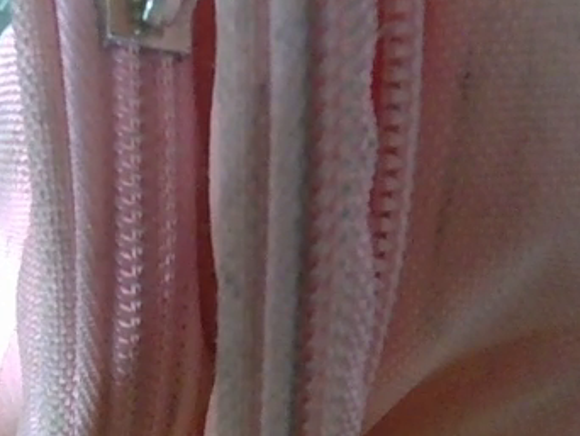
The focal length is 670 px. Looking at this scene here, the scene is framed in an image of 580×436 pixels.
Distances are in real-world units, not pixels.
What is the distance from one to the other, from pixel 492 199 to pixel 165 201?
35 millimetres

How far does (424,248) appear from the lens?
7.5 centimetres

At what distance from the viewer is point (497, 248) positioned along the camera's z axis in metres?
0.076

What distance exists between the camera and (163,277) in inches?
2.75

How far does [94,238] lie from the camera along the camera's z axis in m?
0.067

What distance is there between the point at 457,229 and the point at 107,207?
3.8 cm

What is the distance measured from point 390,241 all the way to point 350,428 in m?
0.019

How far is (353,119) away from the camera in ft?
0.194

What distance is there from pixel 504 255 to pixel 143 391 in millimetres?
43

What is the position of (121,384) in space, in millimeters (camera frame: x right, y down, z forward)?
(-19, 18, 71)

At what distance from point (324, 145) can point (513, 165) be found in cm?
2.6

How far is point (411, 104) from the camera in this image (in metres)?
0.065

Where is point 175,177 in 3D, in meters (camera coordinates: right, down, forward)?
(-0.012, -0.004, 0.068)

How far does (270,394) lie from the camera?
0.061 m

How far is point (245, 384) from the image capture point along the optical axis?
61 mm

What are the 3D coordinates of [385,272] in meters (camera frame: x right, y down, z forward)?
(0.009, 0.005, 0.068)

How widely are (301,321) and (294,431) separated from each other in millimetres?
11

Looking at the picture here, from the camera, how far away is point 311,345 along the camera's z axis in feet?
0.200
